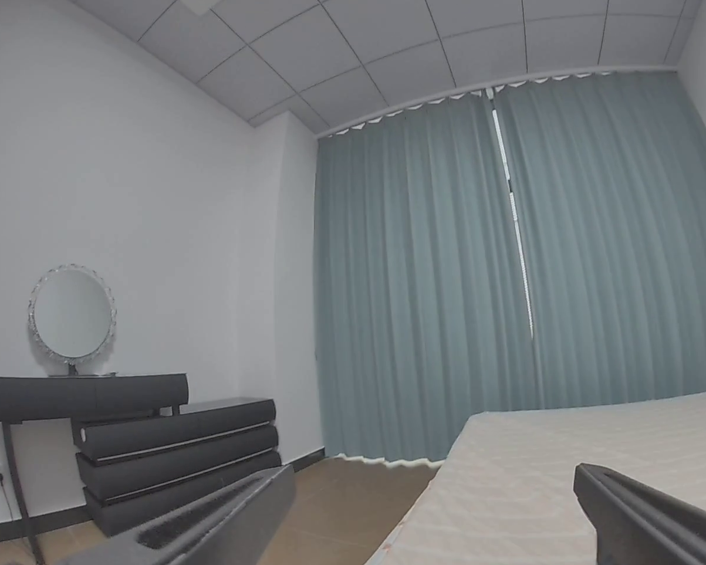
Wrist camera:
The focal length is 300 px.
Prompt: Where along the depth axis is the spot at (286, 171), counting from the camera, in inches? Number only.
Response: 98.9

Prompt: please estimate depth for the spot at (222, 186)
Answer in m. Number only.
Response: 2.427

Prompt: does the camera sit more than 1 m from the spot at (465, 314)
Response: Yes

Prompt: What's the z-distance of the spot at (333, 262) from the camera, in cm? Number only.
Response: 255.4

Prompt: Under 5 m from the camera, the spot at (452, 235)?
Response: Yes

